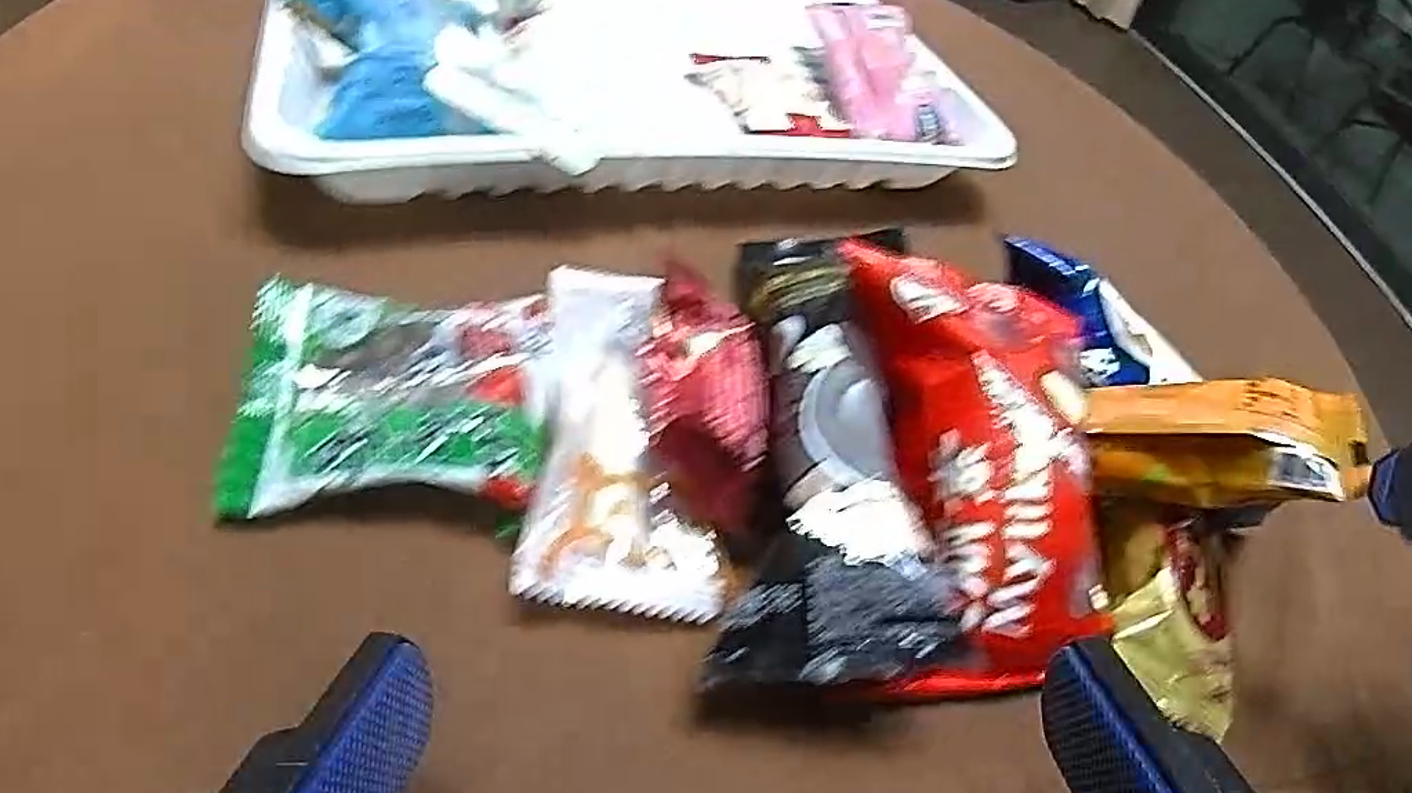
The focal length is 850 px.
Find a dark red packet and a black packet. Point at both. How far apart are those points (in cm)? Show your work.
Dark red packet: pixel (714, 395), depth ≈ 19.9 cm
Black packet: pixel (831, 539), depth ≈ 17.6 cm
Difference across the image ≈ 4.0 cm
Depth difference = 19.9 - 17.6 = 2.3 cm
Straight-line distance = √(difference across the image² + depth difference²) = √(4.0² + 2.3²) = 4.6 cm
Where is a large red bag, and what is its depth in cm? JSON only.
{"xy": [990, 484], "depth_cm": 19.0}
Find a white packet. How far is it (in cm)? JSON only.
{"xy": [603, 484], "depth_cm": 20.4}
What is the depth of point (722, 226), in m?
0.315
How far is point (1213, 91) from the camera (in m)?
2.581
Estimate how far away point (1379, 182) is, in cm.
222.7
